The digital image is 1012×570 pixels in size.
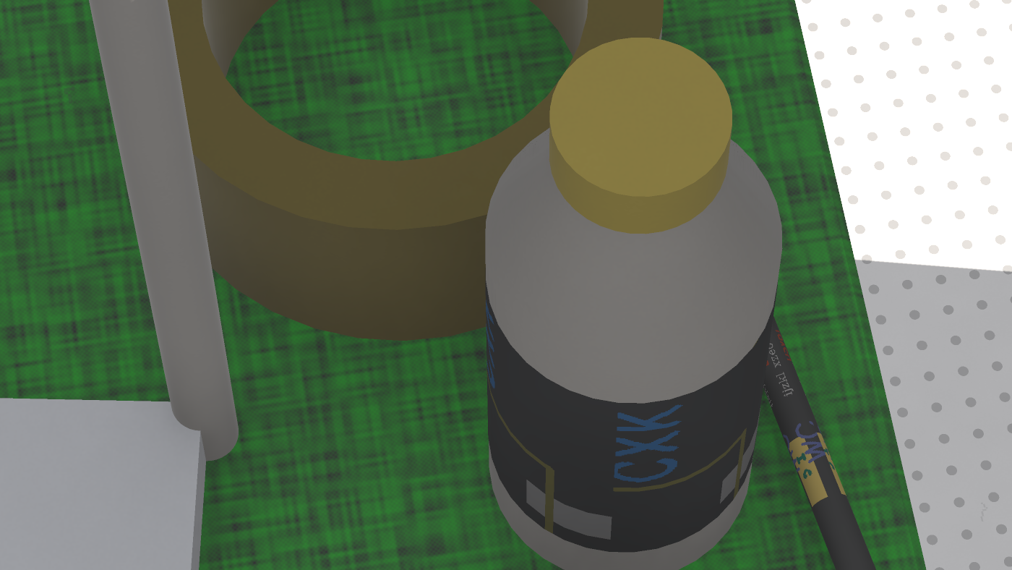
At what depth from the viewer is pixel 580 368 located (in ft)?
2.05

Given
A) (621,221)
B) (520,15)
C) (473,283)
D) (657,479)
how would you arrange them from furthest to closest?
(520,15)
(473,283)
(657,479)
(621,221)

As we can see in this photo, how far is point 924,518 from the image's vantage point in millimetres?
1469

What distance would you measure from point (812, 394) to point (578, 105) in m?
0.15

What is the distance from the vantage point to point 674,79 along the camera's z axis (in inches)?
23.52

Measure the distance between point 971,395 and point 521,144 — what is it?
824 mm

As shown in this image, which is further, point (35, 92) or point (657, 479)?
point (35, 92)

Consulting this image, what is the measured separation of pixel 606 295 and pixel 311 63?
0.17 m

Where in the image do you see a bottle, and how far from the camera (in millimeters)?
(629,315), 613 millimeters

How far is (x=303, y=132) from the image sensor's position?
0.75 m

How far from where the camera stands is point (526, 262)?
24.36 inches

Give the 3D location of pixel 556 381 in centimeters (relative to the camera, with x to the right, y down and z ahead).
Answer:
(0.9, 1.7, 63.4)

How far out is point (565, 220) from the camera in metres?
0.61

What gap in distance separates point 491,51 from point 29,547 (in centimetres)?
14.8

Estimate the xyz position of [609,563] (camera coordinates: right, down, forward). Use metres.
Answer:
(0.020, 0.053, 0.698)

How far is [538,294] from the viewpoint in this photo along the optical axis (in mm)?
619

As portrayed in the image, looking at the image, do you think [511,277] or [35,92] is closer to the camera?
[511,277]

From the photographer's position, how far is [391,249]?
0.69 metres
